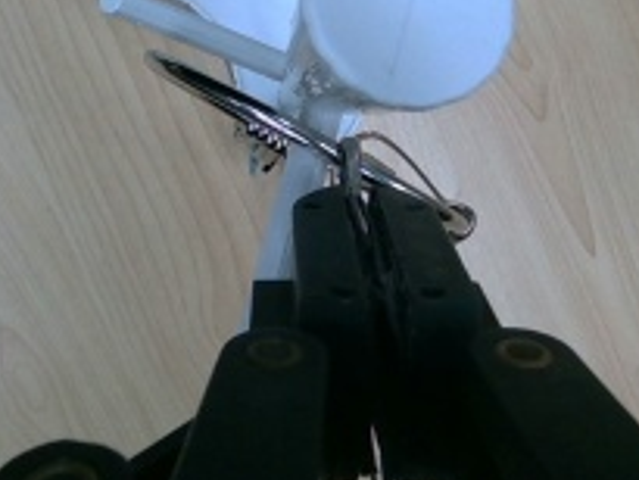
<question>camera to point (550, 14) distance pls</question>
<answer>Estimated at 31.6 cm.</answer>
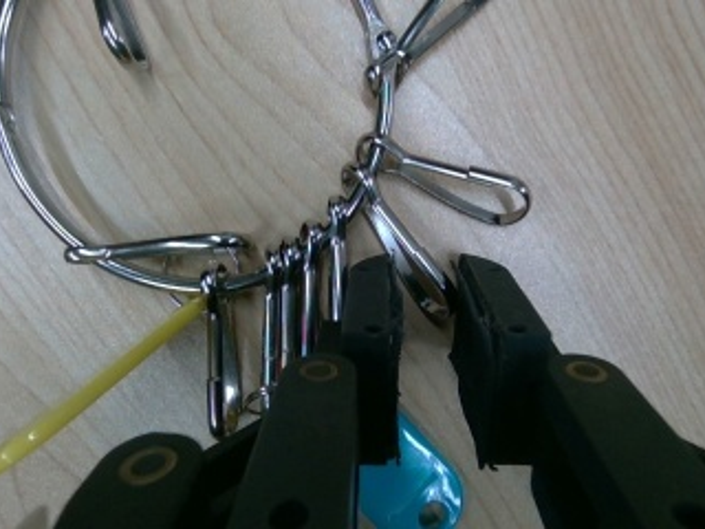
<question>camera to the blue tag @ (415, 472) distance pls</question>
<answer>Estimated at 11.0 cm.</answer>
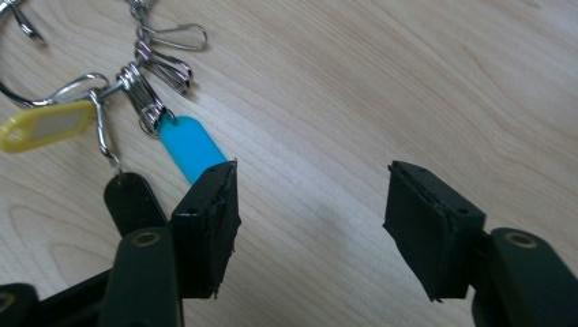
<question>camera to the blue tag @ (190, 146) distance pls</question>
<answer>Estimated at 15.3 cm.</answer>
